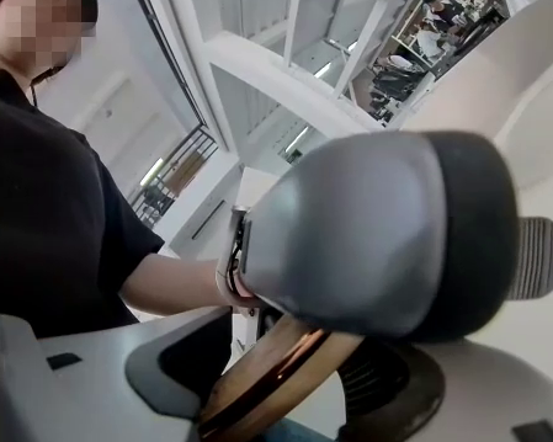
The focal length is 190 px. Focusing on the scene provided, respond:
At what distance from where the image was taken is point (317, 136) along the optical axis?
5.150 m

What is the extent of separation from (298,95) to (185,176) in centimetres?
328.3

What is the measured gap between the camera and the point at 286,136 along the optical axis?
16.536 ft

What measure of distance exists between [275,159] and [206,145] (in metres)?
1.798

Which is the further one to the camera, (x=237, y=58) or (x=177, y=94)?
(x=177, y=94)

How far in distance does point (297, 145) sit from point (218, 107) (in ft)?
11.282

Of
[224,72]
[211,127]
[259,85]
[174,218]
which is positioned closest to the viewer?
[259,85]

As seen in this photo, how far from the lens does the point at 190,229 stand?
146.47 inches

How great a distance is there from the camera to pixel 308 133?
5112 millimetres

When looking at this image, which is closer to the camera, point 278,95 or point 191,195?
point 278,95

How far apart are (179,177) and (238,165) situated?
1298 millimetres

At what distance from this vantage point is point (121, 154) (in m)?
4.482

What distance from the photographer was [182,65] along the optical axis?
143.7 centimetres

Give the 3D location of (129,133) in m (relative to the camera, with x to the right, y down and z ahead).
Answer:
(-4.236, -2.505, 4.282)

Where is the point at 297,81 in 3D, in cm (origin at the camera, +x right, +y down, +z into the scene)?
(14.3, -97.6, 112.0)

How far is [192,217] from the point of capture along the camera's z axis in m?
3.489

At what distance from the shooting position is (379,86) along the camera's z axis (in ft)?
3.615

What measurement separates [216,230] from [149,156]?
4.155m

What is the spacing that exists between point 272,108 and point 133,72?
10.649 ft

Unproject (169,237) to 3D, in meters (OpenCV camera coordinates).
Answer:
(-2.088, 0.316, 3.351)

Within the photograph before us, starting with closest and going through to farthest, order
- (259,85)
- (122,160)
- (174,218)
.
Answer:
1. (259,85)
2. (174,218)
3. (122,160)

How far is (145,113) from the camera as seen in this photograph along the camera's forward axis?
4304 mm

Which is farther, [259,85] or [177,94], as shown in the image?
[177,94]
